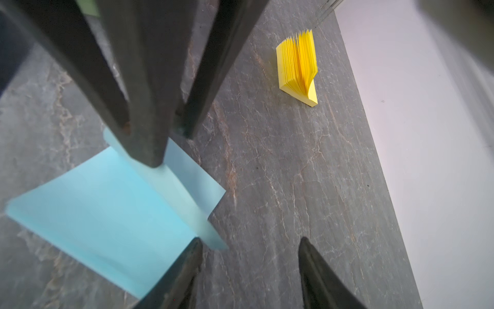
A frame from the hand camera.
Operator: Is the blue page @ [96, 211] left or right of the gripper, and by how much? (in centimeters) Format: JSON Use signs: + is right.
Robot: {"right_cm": -9}
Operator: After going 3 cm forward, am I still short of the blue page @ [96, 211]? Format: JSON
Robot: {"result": false}
